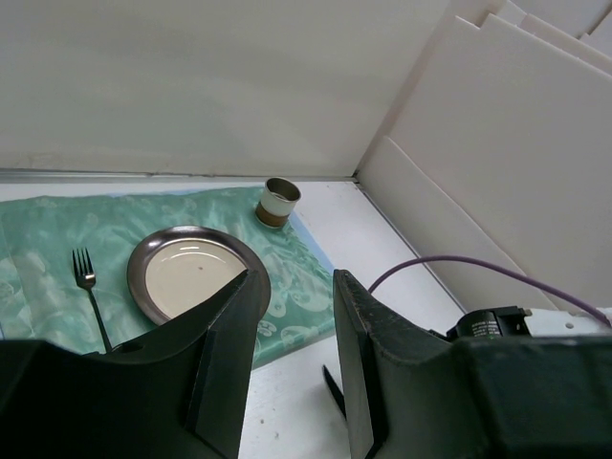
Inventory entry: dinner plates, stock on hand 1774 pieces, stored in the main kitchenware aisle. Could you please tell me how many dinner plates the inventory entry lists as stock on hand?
The entry lists 1774 pieces in stock.
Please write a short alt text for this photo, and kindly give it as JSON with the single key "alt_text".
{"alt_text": "A robot gripper's view of a plate, a fork and a cup on a green cloth spread over a white surface."}
How far away from the viewer does the plate near (191,273) sit? Answer in inches. Just the number.
23.6
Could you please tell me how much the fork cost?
Can't tell from the photo.
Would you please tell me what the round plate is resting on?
The plate is resting on a green cloth.
Distance between the plate near (191,273) and the surface at (522,274) please
Answer in inches. Just the number.
27.1
Depth of the surface at (486,97) from the viewer? Answer in inches. Just the number.
32.9
